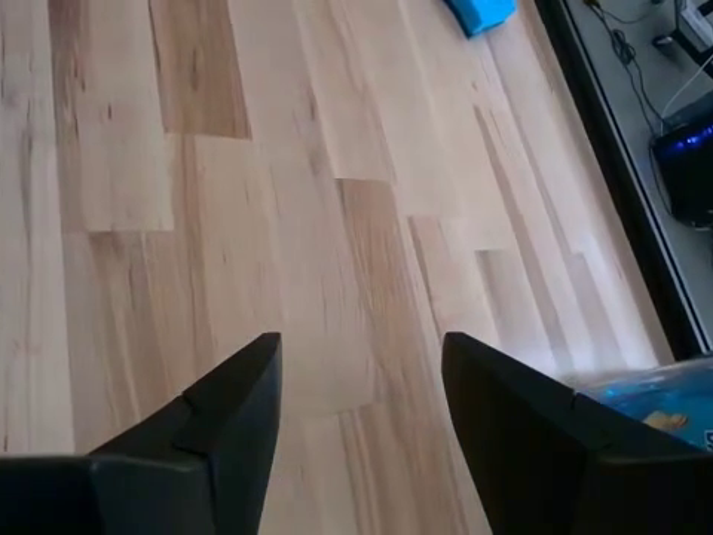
the surface at <386, 387> depth:
231 millimetres.
estimated 3D distance, the surface at <187, 165> to the surface at <489, 33>:
301 millimetres.
est. distance the surface at <386, 387> to the surface at <547, 177>:
230 millimetres.
estimated depth of the surface at <649, 292>:
394 millimetres.
the surface at <649, 292> to the surface at <560, 73> dist:
206 millimetres.
the surface at <187, 165> distance from viewpoint:
214 millimetres.
camera proximity the surface at <119, 54> vs the surface at <547, 177>:
The surface at <119, 54>.
